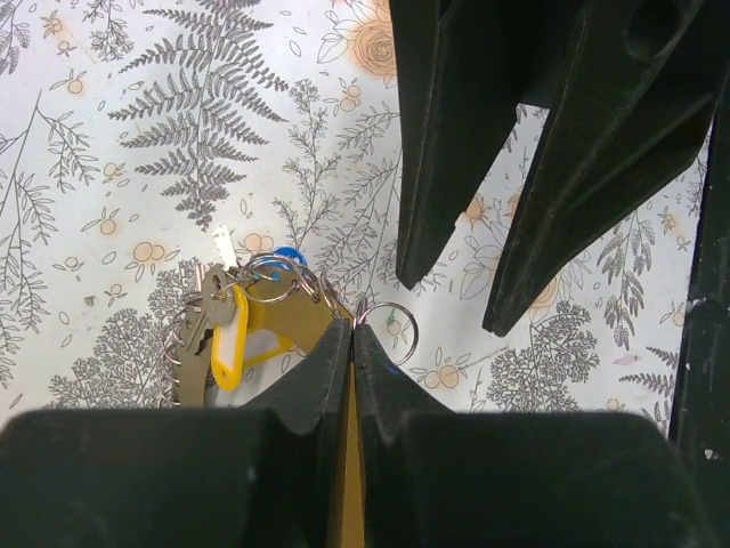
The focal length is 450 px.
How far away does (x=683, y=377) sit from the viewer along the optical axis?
274mm

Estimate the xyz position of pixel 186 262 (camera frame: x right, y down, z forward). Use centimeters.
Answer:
(-9.4, -0.9, 24.8)

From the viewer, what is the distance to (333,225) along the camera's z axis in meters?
0.262

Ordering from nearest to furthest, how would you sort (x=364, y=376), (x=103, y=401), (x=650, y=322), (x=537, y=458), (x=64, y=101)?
(x=537, y=458), (x=364, y=376), (x=103, y=401), (x=64, y=101), (x=650, y=322)

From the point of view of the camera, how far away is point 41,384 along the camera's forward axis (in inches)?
8.95

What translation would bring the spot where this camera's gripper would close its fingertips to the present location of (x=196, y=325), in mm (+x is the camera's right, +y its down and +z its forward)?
(-73, 4, 59)

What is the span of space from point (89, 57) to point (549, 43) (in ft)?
0.854

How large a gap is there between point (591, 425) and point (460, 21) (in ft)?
0.351

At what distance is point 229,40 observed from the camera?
27.6 centimetres

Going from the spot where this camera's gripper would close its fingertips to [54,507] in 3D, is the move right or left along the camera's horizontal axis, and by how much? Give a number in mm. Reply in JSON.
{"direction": "left", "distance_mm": 19}

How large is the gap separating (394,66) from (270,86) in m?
0.080

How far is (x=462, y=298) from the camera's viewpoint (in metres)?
0.264

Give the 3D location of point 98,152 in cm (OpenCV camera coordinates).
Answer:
(-14.7, -7.2, 25.3)

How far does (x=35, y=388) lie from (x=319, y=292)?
0.560 feet

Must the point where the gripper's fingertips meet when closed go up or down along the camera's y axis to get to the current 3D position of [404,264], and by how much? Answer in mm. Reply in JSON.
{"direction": "up", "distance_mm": 22}

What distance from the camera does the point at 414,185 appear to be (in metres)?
0.128

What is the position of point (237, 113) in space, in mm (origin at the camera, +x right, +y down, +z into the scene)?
(-71, -99, 268)

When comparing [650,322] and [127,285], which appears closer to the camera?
[127,285]

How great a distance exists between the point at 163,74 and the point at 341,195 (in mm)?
130

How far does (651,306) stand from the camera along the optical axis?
0.279 meters

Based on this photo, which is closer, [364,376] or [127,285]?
[364,376]

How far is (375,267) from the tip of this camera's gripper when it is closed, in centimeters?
11.5

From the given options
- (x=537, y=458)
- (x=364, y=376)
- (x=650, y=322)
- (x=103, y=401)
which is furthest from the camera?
(x=650, y=322)

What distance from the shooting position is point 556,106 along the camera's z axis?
98mm

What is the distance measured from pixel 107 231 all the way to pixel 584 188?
0.775 ft

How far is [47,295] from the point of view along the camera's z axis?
0.773 feet
